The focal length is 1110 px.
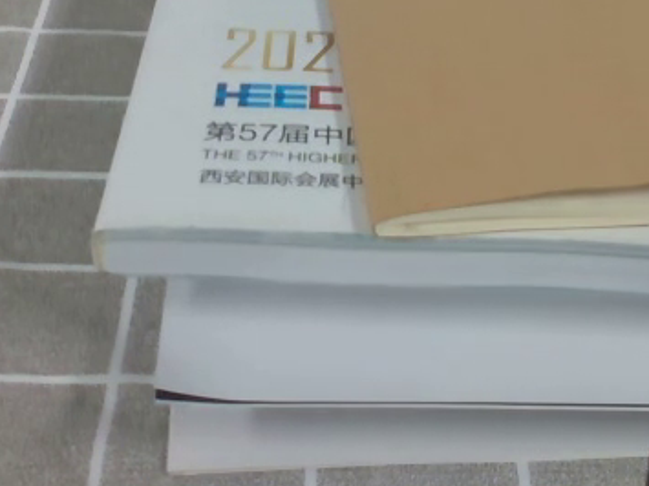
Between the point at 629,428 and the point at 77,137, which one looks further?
the point at 77,137

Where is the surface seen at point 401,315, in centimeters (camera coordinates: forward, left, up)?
(26.3, -1.8, -1.7)

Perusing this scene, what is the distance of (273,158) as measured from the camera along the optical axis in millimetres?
261

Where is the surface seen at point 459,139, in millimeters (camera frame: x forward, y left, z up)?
(260, -32, 24)

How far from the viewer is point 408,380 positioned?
0.823 ft

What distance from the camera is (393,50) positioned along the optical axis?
0.290 m

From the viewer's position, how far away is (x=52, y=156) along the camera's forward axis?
33.7 centimetres

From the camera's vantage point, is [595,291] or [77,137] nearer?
[595,291]

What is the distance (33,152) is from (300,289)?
0.120 metres

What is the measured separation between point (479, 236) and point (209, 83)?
3.40 inches

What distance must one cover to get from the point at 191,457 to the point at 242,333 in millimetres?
31

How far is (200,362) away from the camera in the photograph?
25.0 cm

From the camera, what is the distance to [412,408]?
0.860ft

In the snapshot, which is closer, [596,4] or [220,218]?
[220,218]

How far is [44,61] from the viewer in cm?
37.3

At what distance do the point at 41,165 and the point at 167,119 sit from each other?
78 millimetres

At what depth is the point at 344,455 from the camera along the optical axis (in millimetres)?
261

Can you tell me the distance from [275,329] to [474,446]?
5.4 cm

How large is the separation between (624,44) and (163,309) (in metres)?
0.137

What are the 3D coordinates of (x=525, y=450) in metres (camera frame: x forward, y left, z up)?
(0.262, -0.047, -0.048)

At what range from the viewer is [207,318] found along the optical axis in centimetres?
25.9
